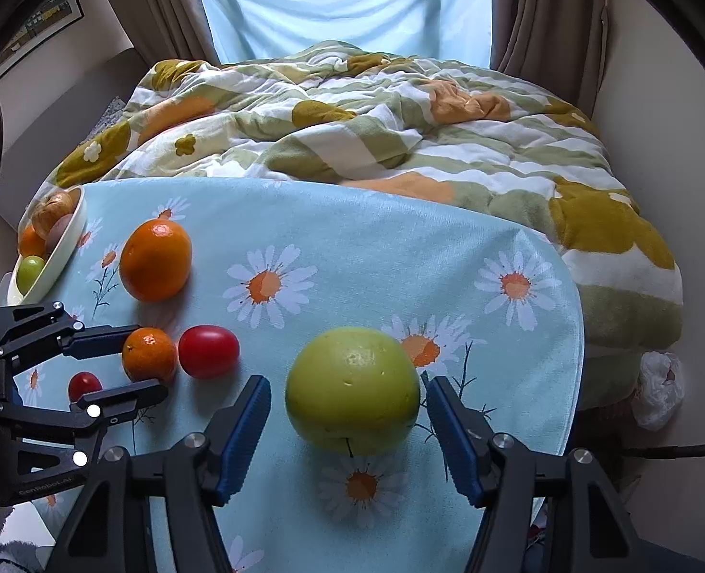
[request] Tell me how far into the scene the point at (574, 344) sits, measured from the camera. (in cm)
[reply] 11.6 centimeters.
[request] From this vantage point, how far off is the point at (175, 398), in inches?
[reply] 5.7 inches.
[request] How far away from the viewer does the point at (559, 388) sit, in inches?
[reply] 4.2 inches.
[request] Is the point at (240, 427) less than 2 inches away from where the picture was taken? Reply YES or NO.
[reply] NO.
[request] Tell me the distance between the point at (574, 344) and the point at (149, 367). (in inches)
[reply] 8.9 inches.
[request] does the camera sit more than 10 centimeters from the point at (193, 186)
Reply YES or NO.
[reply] YES.
